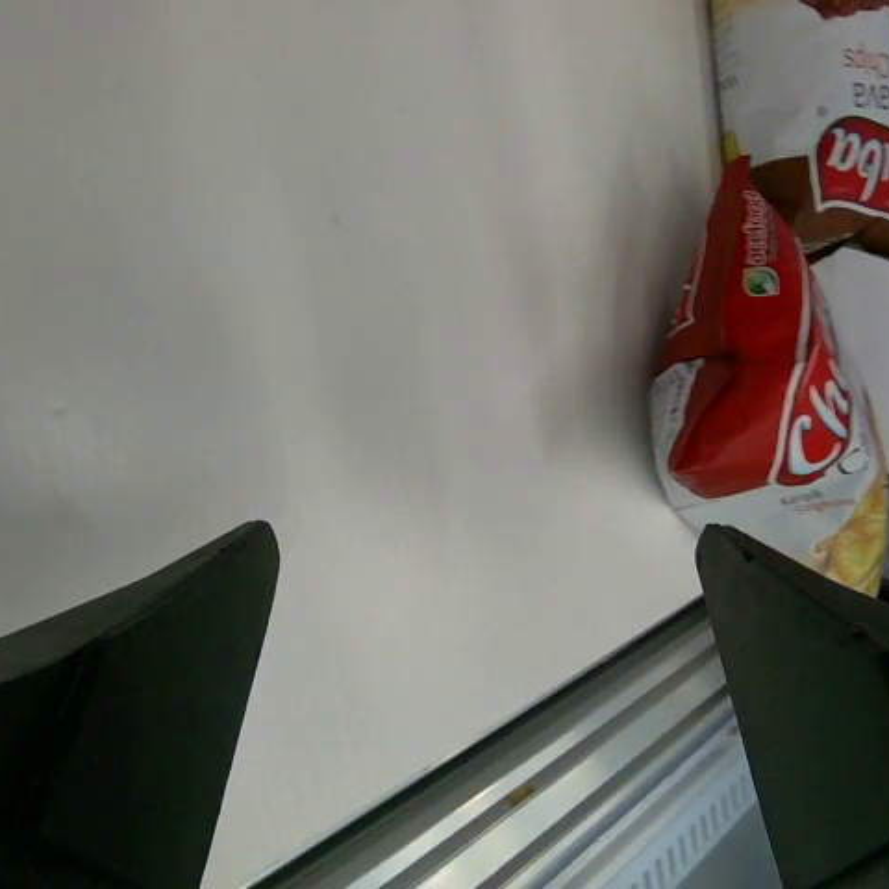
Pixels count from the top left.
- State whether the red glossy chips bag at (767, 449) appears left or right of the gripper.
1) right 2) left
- 1
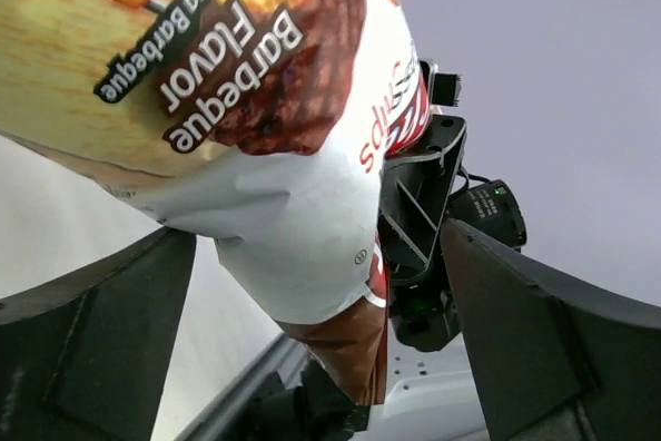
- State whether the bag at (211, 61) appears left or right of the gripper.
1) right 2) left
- 2
